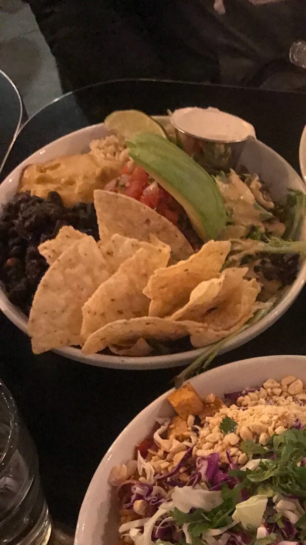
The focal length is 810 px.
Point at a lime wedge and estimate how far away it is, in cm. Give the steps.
Location: (133, 123)
Endpoints: (105, 119), (164, 128)
Apparent size = √((164 - 105)² + (128 - 119)²) = 60 px
True size ≈ 4.7 cm
Distance from the camera = focal length · true size / apparent size = 810 · 4.7 / 60 = 63.5 cm
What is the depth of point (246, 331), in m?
0.52
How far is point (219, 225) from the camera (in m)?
0.57
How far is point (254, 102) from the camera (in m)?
0.69
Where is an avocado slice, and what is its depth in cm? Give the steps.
Location: (181, 181)
Endpoints: (137, 133), (224, 227)
Apparent size = √((224 - 137)² + (227 - 133)²) = 128 px
True size ≈ 8.9 cm
Distance from the camera = focal length · true size / apparent size = 810 · 8.9 / 128 = 56.3 cm
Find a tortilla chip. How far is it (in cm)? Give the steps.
Location: (65, 296)
Endpoints: (38, 353), (92, 237)
Apparent size = √((92 - 38)² + (353 - 237)²) = 128 px
True size ≈ 8.3 cm
Distance from the camera = focal length · true size / apparent size = 810 · 8.3 / 128 = 52.5 cm
